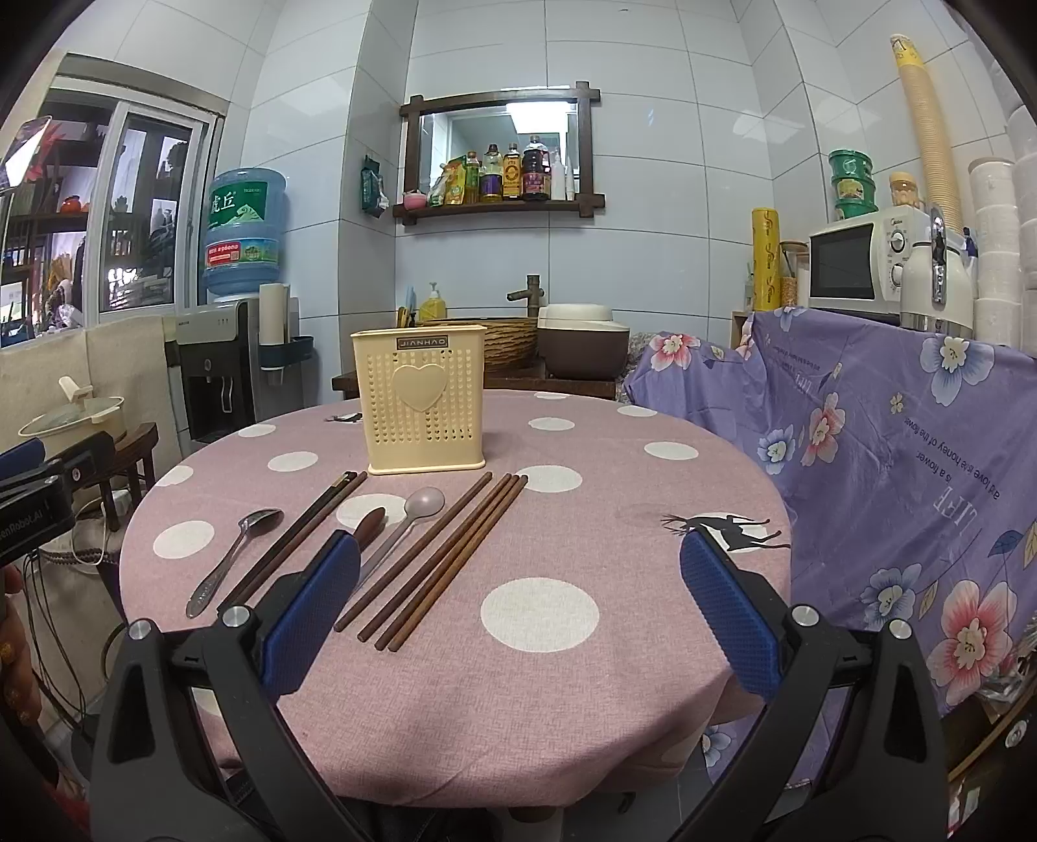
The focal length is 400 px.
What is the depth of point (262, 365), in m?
0.916
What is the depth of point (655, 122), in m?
1.133
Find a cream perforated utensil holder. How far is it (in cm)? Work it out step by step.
Pixel: (422, 399)
Edges: (361, 403), (481, 396)
Apparent size = sqrt((481 - 361)^2 + (403 - 396)^2) = 120 px
Real size ≈ 12.9 cm
Distance from the camera = focal length * real size / apparent size = 400 * 12.9 / 120 = 43.0 cm
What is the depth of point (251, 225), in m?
0.844
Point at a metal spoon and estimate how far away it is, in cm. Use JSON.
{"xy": [231, 556], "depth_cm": 24.4}
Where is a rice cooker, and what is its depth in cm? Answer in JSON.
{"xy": [579, 346], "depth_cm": 92.8}
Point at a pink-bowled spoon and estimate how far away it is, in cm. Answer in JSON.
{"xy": [406, 525], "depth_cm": 31.0}
